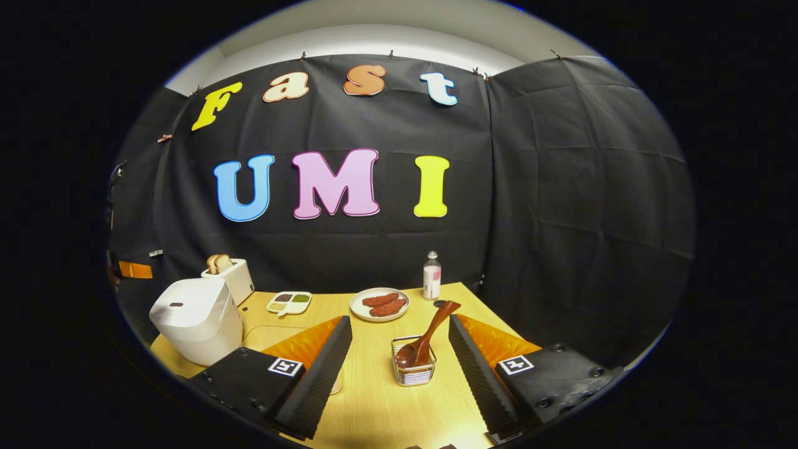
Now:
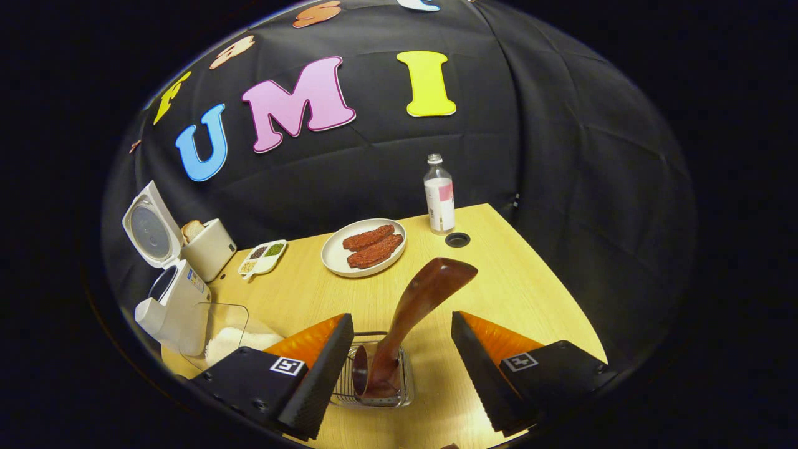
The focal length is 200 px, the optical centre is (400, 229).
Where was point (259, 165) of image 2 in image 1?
[293, 227]
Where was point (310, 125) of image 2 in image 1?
[345, 209]
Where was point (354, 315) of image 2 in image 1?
[381, 344]
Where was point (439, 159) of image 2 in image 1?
[435, 255]
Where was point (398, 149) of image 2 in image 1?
[403, 239]
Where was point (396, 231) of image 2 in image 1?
[400, 297]
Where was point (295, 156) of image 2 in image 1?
[326, 230]
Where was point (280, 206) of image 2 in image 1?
[304, 265]
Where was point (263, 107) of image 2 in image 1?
[309, 179]
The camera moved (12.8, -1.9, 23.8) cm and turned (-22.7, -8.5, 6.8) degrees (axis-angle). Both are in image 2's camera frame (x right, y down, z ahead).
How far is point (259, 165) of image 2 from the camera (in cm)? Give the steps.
In image 1: (293, 227)
Lens distortion: too large to triangulate
Estimated depth ≈ 50.2 cm
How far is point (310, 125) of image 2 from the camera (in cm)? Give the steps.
In image 1: (345, 209)
Lens distortion: too large to triangulate
Estimated depth ≈ 47.5 cm
